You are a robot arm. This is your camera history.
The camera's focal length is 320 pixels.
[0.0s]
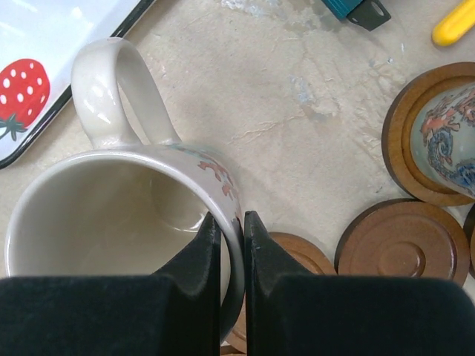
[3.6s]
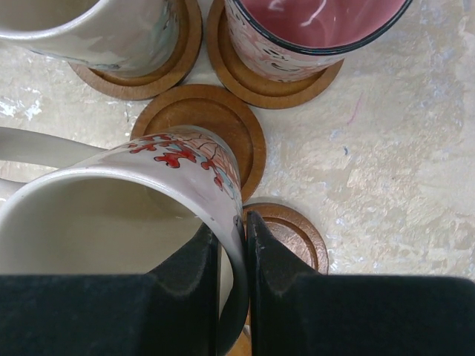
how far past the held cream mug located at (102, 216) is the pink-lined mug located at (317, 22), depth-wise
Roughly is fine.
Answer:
~76 millimetres
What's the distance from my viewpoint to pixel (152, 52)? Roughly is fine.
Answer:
~201 millimetres
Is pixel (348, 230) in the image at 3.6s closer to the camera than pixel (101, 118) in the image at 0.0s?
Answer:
no
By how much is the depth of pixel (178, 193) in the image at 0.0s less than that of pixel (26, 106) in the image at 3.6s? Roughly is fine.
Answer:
55 millimetres
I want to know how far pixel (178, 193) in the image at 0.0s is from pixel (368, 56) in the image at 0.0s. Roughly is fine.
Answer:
~174 millimetres
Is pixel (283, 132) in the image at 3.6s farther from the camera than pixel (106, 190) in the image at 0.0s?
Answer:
yes
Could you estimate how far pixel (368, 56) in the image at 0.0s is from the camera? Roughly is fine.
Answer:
~244 millimetres
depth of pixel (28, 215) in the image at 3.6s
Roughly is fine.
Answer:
~118 millimetres
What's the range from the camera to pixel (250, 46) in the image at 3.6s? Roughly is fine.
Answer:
~169 millimetres
